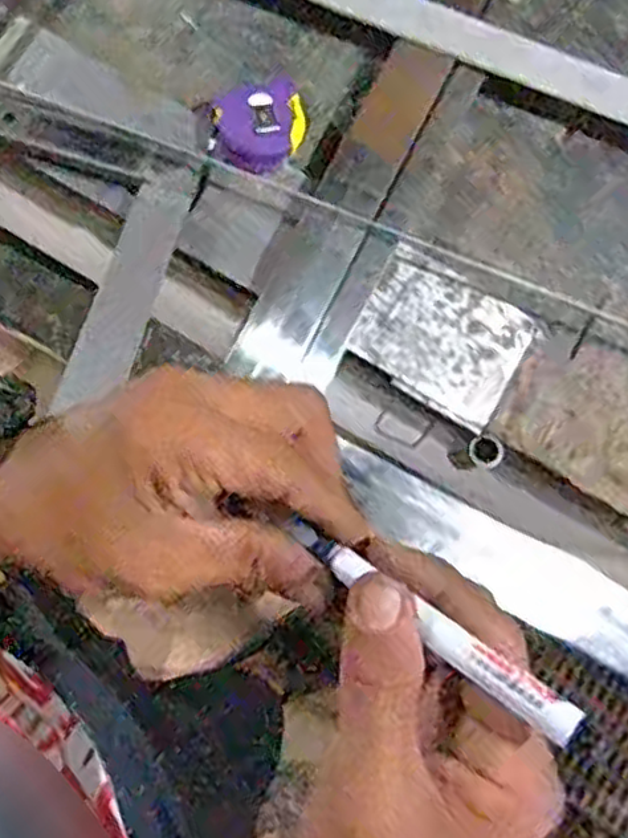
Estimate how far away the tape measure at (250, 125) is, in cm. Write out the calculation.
Opposite edges: (205, 120), (308, 121)
Actual size ≈ 8.5 cm
Size in pixels = √((308 − 205)² + (121 − 120)²) = 103 px
Focal length ≈ 820 px
Distance from the camera = focal length × actual size ÷ size in pixels = 820 × 8.5 ÷ 103 = 67.7 cm
